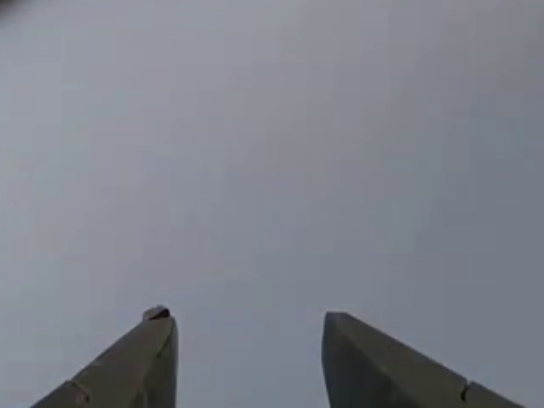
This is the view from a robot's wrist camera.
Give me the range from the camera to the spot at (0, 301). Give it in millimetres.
Approximately 231 millimetres.
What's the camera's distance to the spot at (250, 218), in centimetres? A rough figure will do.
Approximately 26 centimetres.
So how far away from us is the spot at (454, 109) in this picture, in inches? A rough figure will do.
Approximately 12 inches.
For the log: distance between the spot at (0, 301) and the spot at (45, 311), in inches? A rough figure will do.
Approximately 1 inch.
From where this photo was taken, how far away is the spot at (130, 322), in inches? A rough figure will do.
Approximately 9 inches.
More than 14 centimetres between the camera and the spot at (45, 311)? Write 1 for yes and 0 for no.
1
